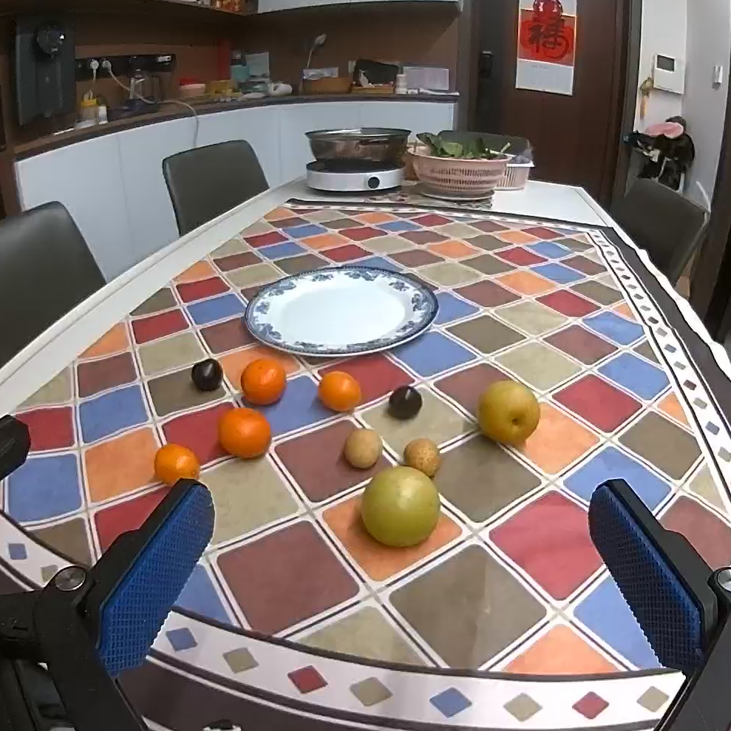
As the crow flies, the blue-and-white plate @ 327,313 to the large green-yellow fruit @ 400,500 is 31 cm.
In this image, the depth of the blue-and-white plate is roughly 52 cm.
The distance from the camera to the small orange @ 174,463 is 28 cm.
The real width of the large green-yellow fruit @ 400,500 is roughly 5 cm.
